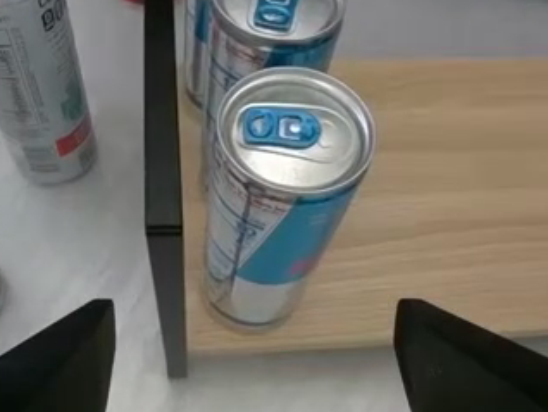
estimated width of the blue-and-silver can located at (295, 131):
0.047 m
the blue-and-silver can located at (295, 131) range from camera:
0.181 m
